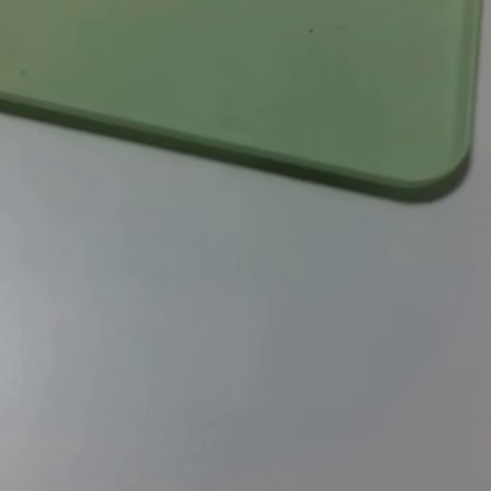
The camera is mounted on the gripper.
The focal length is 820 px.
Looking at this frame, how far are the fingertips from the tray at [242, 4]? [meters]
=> 0.365
